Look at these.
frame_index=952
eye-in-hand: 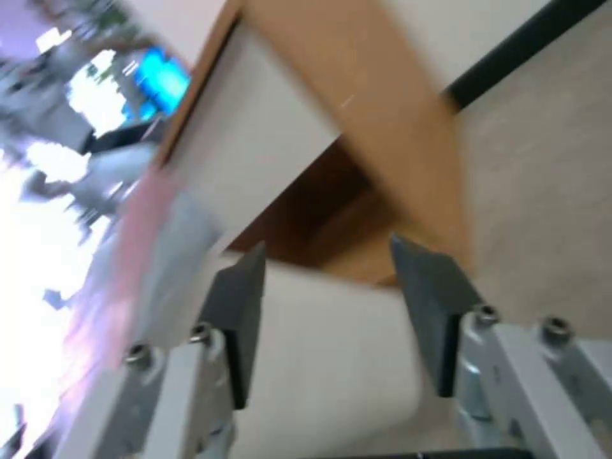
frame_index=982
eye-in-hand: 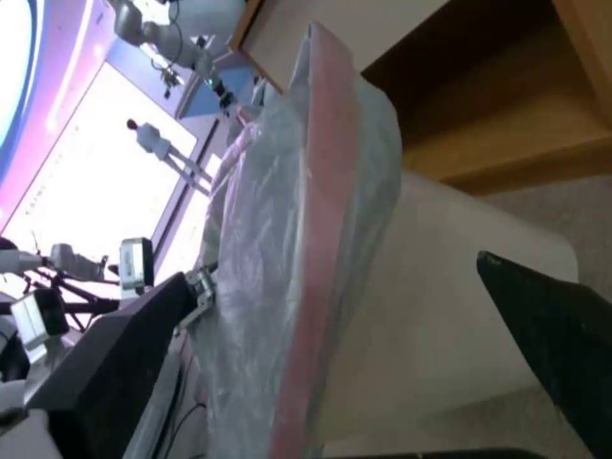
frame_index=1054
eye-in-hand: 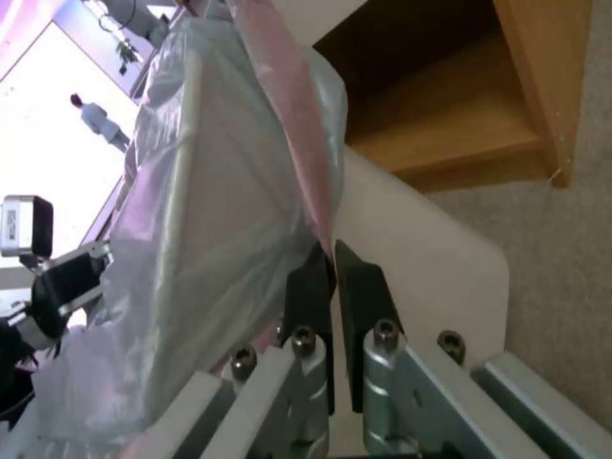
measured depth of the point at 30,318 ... 26 cm
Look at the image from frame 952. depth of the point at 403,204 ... 43 cm
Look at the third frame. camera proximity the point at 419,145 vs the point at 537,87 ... the point at 537,87
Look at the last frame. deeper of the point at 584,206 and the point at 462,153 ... the point at 462,153
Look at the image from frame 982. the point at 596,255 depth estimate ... 38 cm
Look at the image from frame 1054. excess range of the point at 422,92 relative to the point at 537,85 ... 23 cm
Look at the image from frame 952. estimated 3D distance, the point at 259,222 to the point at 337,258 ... 20 cm
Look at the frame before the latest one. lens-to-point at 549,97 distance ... 43 cm
